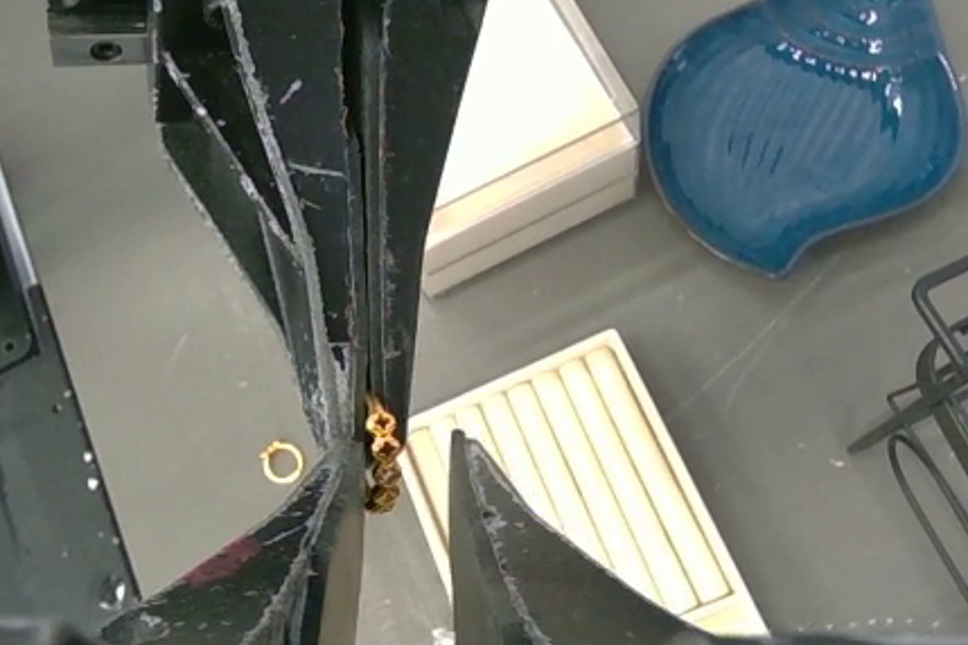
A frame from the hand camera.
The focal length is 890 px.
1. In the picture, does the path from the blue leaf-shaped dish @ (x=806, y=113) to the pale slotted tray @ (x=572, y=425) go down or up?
down
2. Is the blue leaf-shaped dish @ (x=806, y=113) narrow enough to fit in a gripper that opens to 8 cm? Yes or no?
no
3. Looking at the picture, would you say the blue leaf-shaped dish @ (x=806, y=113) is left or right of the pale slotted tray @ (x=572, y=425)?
right
